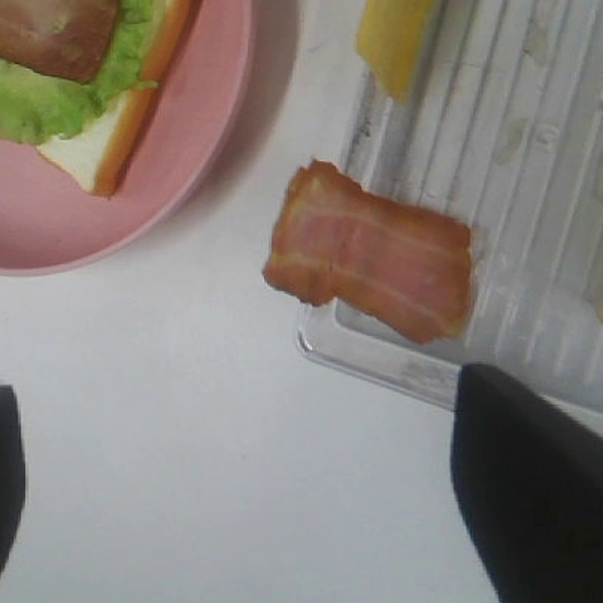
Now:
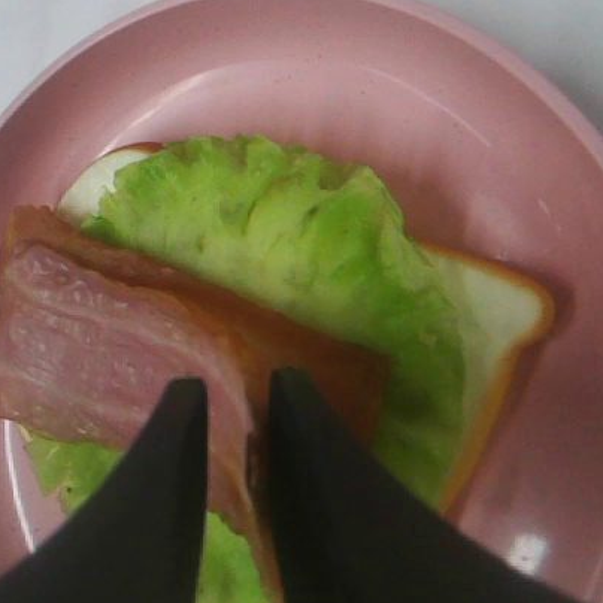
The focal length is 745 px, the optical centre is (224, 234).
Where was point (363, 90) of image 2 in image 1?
out of view
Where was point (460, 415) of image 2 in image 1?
[153, 14]
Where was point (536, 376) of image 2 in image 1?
[198, 10]
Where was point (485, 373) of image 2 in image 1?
out of view
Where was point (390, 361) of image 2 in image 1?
out of view
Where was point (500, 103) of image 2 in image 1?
out of view
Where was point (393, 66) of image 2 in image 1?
out of view
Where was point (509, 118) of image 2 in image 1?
out of view
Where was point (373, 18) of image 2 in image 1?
out of view
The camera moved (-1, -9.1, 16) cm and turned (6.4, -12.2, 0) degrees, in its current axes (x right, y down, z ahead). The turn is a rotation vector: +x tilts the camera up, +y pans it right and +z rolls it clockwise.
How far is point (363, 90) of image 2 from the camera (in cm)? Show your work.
Match in image 1: out of view, so can't triangulate
Estimated depth ≈ 18.6 cm
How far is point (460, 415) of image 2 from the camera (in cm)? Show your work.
Match in image 1: (153, 14)
Lens distortion: small
Corrected for the turn = (153, 14) rotated by (-6.4, 12.2, 0) degrees = (312, 102)
Parallax in y = 102 - 415 = -313 px
Pixels from centre = 102 - 234 = -132 px
Depth = (focal length * move down - pixels from centre * move ahead) / parallax = (745 * (-9.1) - (-132) * 16) / (-313) = (-6779.5 - (-2112)) / (-313) = -4667.5 / (-313) = 14.9 cm
